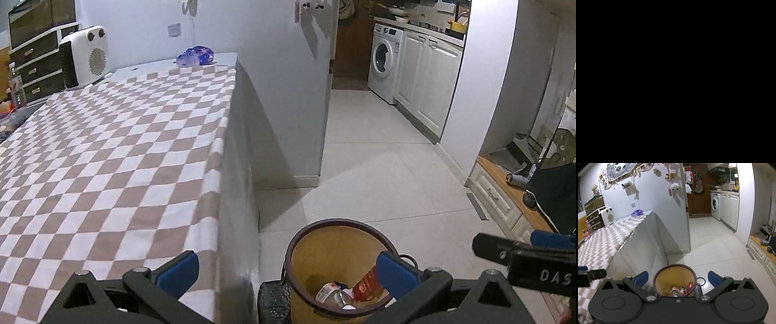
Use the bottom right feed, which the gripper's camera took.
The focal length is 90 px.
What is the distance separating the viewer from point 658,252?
3.164ft

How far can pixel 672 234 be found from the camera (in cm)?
129.7

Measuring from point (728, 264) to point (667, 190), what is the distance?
1.259m

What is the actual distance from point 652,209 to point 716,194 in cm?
205.8

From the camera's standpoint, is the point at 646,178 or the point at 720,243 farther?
the point at 720,243

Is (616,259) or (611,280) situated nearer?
(611,280)

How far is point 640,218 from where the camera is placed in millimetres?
747

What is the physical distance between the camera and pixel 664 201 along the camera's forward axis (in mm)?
1022

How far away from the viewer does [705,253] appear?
1.407 m

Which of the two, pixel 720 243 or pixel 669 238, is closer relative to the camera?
pixel 669 238

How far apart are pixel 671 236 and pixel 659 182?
76.9 cm

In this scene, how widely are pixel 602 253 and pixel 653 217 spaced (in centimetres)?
77.7

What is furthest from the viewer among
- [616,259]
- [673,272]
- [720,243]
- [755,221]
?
[720,243]

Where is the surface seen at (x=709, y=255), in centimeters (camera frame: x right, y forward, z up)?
(47.3, 135.1, -10.0)

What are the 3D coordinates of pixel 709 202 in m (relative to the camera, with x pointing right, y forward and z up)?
(1.092, 2.838, 1.636)

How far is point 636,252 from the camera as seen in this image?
520 mm

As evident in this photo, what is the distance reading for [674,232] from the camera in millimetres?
1279

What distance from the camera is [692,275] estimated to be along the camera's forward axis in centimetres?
53.2

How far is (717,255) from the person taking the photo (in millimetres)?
1323

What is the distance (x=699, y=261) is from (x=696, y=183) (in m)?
2.657

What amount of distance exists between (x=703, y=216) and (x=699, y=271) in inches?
89.03

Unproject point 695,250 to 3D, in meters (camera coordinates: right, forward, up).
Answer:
(0.275, 1.483, -0.034)

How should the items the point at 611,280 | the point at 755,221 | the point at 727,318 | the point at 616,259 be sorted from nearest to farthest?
the point at 727,318 → the point at 611,280 → the point at 616,259 → the point at 755,221
